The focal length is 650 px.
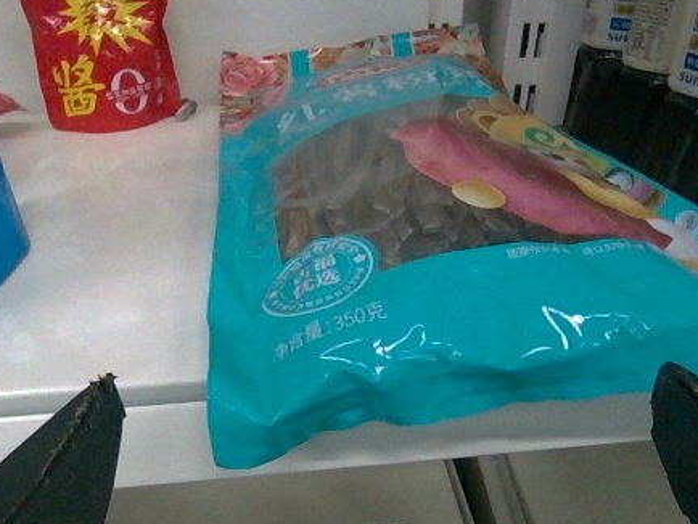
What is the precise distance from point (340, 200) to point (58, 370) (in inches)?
5.08

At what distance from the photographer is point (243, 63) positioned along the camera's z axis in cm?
49.6

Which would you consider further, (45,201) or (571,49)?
(571,49)

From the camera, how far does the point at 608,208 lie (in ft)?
0.851

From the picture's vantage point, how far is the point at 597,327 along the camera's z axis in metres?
0.192

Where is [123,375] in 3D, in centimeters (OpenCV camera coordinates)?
(-7.9, 4.0, 22.2)

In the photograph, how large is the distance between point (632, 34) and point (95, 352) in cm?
38.4

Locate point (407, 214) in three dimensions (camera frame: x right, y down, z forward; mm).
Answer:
(22, -18, 249)

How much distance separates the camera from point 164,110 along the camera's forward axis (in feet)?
1.568

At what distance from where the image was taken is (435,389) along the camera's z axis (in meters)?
0.188

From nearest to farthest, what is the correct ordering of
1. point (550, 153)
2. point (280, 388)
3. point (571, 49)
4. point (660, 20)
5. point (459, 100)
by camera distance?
point (280, 388) → point (550, 153) → point (459, 100) → point (660, 20) → point (571, 49)

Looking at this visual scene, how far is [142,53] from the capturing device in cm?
44.7

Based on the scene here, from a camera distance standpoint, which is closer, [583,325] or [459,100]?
[583,325]

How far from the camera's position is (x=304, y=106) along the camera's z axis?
0.391 meters

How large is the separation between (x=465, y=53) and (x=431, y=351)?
0.334 metres

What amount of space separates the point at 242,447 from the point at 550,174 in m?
0.173

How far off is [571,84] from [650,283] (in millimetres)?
384

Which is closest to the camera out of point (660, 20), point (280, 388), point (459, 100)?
point (280, 388)

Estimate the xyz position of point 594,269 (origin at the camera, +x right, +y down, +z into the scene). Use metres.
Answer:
(0.080, 0.003, 0.214)

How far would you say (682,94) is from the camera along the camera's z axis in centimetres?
37.6

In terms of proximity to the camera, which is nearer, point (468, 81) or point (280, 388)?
point (280, 388)

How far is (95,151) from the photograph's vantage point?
422 mm

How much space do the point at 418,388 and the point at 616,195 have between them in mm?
139
